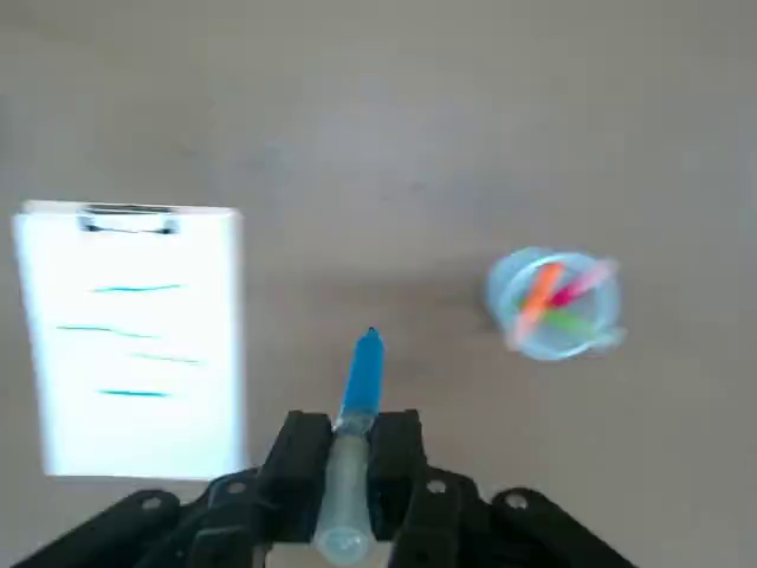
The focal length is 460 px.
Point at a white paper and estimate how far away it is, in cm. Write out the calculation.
Position in the image: (135, 330)
Endpoints: (127, 232), (134, 475)
Span in the image = √((134 − 127)² + (475 − 232)²) = 243 px
Real span ≈ 27.8 cm
Depth = focal length × real span ÷ span in the image = 460 × 27.8 ÷ 243 = 52.6 cm
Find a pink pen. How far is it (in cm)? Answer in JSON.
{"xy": [587, 281], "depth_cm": 37.9}
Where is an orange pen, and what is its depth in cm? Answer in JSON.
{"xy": [537, 302], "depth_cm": 39.0}
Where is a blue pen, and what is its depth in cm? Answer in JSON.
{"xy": [343, 539], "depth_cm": 11.2}
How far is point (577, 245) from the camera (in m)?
0.469
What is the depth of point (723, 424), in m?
0.501
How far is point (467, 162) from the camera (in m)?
0.456
